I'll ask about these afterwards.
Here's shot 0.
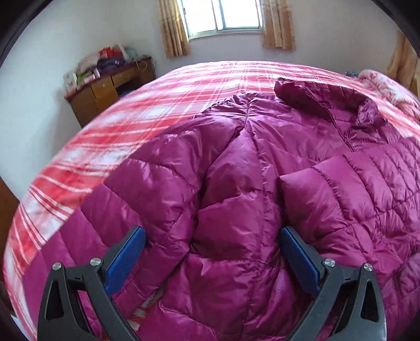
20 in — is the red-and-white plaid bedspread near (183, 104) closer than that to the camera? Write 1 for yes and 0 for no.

1

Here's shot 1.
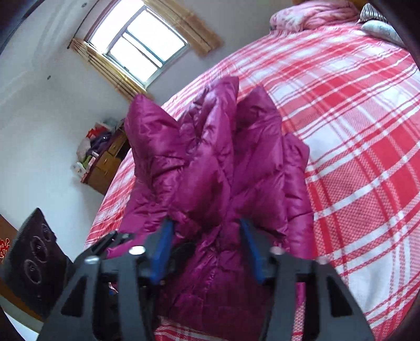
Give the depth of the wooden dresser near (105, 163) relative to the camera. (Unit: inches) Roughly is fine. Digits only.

72

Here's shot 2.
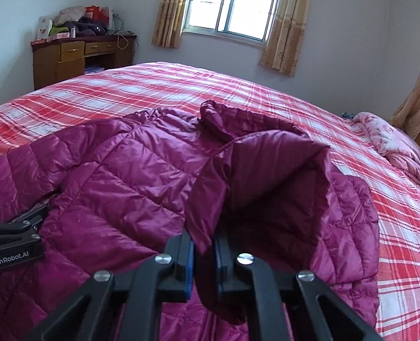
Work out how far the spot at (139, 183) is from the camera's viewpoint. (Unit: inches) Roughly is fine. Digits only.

8

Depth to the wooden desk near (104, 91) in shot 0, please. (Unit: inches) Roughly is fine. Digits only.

49

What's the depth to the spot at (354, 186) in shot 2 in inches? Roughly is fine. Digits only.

11

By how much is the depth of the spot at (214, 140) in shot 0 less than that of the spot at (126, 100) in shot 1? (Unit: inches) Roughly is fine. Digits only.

81

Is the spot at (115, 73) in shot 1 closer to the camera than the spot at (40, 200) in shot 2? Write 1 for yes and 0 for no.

0

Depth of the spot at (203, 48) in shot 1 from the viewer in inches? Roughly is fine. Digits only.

59

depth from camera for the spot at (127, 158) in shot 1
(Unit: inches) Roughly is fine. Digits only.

38

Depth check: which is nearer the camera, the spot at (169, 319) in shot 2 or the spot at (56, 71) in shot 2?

spot at (169, 319) in shot 2

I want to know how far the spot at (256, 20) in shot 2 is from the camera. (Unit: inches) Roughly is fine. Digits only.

66

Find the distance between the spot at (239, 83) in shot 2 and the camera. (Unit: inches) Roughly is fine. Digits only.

41

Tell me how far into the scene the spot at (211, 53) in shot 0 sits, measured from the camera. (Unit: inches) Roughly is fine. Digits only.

63

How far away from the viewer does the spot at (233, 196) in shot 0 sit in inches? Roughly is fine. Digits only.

4

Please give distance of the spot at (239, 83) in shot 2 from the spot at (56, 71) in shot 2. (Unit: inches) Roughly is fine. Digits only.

62

